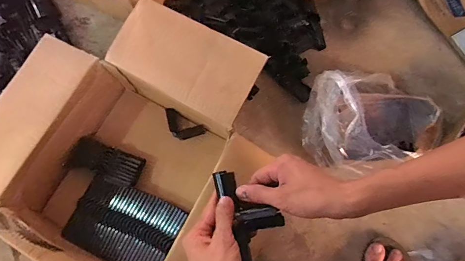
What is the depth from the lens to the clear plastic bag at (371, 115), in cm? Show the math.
Edge pixels: (302, 123), (441, 123)
Real size across the view: about 25.8 cm
Size in pixels = 441 - 302 = 139 px
Focal length: about 360 px
Distance = focal length * real size / size in pixels = 360 * 25.8 / 139 = 66.8 cm
